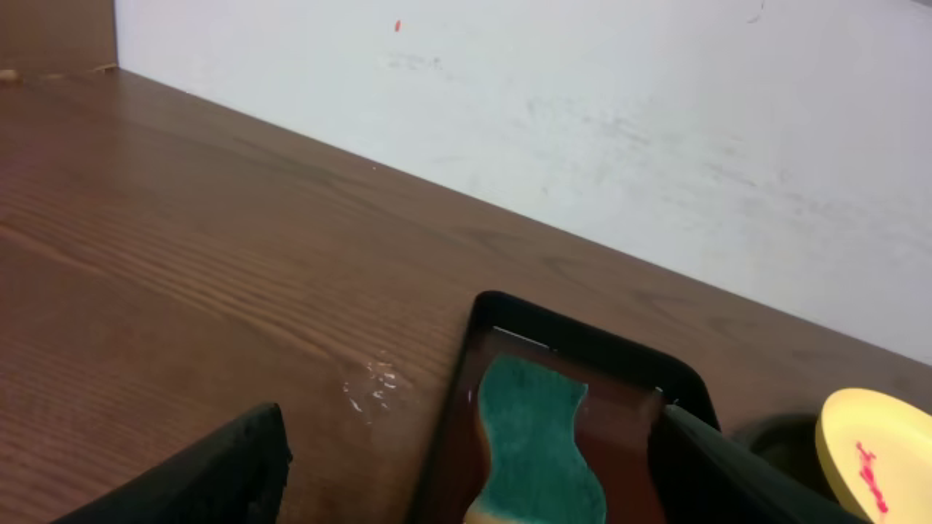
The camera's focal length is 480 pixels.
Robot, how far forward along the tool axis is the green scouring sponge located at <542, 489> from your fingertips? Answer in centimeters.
10.0
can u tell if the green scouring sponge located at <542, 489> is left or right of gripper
right
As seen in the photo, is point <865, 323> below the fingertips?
no
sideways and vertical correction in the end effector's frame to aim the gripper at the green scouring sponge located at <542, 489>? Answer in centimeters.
right 3.9; down 14.5
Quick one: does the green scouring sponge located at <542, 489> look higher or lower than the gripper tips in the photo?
lower
